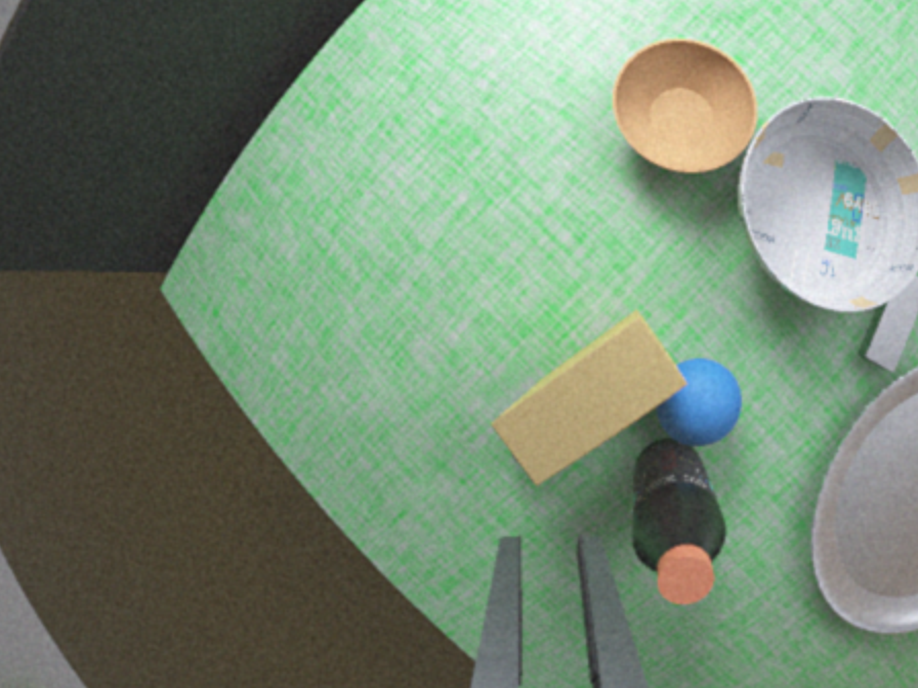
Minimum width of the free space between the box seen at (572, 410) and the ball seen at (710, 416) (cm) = 0.9 cm
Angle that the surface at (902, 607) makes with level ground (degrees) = 22°
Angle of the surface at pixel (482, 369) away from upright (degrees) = 90°
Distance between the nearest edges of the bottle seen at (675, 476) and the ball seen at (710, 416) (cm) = 0.6 cm
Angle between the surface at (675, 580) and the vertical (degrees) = 90°
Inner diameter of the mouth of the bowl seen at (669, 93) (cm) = 10.8 cm
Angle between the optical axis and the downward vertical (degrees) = 20°
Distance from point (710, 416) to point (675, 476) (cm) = 5.1 cm
